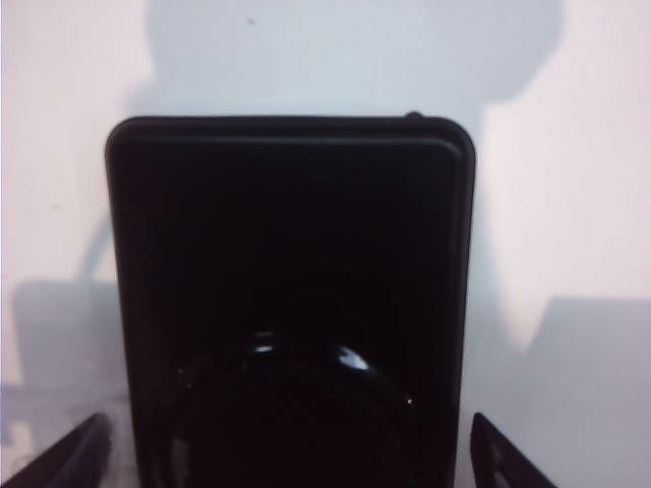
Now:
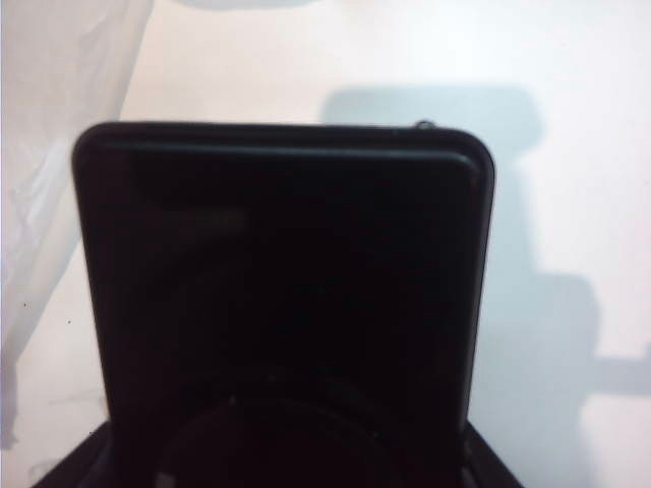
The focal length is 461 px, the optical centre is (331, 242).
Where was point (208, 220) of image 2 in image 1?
moved
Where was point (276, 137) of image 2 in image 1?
on the gripper
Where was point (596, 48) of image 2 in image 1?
out of view
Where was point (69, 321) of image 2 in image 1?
out of view
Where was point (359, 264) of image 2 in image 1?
moved
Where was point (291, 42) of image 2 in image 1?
out of view
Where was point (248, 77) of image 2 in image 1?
out of view
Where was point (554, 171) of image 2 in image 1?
out of view
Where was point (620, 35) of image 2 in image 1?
out of view
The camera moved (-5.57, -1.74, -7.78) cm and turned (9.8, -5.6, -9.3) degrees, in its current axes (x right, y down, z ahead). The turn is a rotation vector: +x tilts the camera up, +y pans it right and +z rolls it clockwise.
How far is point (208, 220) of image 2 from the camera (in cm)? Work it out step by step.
In image 1: it moved, so can't triangulate
Depth by eye ≈ 7.7 cm
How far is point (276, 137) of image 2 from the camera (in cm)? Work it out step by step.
In image 1: it moves with the camera, so can't triangulate
Depth by eye ≈ 7.4 cm
